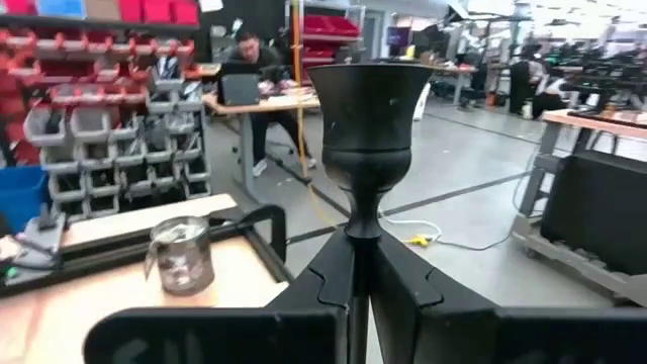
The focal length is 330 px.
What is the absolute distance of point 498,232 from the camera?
222.2 cm

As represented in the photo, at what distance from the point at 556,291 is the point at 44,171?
277.3 centimetres

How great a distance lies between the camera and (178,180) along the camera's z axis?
2110mm

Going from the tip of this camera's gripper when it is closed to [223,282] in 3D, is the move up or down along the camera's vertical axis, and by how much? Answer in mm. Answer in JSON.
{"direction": "down", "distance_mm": 130}

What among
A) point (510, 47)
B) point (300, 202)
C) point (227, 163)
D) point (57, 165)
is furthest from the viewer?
point (510, 47)

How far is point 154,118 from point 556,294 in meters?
2.437

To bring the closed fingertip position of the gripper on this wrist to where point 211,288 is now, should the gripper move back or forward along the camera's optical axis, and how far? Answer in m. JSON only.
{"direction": "forward", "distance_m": 0.369}

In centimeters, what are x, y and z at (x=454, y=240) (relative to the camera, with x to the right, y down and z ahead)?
(83.3, 36.2, 211.8)

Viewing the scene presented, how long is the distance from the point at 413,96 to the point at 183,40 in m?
2.134

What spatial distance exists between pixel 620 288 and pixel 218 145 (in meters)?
3.477

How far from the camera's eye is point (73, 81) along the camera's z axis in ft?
5.682

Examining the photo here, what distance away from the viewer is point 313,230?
2178 millimetres

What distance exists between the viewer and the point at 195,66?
1981 mm

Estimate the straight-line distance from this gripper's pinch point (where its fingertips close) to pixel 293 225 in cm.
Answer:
214.2

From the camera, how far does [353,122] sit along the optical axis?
9.1 centimetres

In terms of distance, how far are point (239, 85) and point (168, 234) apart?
1745 millimetres

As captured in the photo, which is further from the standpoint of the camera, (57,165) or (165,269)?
(57,165)

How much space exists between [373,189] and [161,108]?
2095mm

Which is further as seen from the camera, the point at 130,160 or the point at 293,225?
the point at 293,225

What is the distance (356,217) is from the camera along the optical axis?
9.9 cm

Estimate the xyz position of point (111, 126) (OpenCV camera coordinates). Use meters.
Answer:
(-1.215, -0.325, 1.840)

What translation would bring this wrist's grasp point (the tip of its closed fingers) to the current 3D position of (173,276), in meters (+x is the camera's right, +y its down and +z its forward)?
(-0.218, 0.107, 0.333)

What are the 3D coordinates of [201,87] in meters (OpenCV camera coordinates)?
(-0.773, -0.602, 2.027)

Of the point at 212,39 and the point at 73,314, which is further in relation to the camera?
the point at 212,39

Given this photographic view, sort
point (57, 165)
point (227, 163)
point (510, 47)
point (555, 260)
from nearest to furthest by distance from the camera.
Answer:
1. point (57, 165)
2. point (555, 260)
3. point (227, 163)
4. point (510, 47)

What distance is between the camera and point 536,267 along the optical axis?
6.138ft

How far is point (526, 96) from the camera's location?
5.164m
